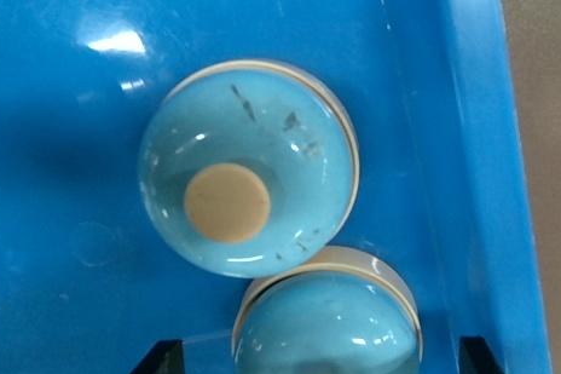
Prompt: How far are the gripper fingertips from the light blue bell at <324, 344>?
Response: About 3.8 cm straight-line.

